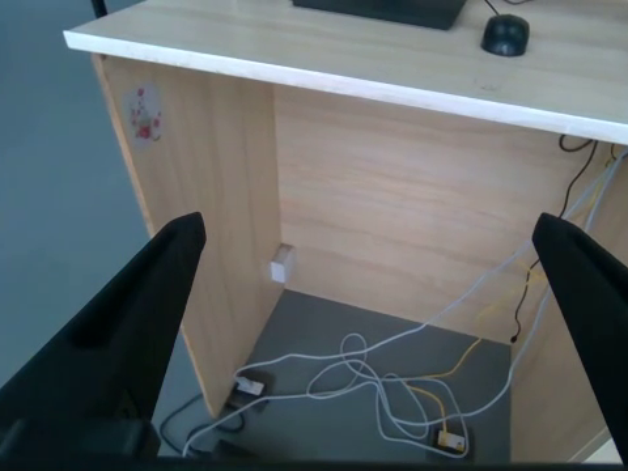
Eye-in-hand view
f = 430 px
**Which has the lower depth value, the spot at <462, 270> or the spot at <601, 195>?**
The spot at <601, 195>

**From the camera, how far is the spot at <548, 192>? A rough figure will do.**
91 centimetres

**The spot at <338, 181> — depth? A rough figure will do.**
105 centimetres

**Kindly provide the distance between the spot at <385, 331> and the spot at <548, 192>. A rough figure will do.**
61 centimetres

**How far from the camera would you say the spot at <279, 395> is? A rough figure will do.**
117 centimetres

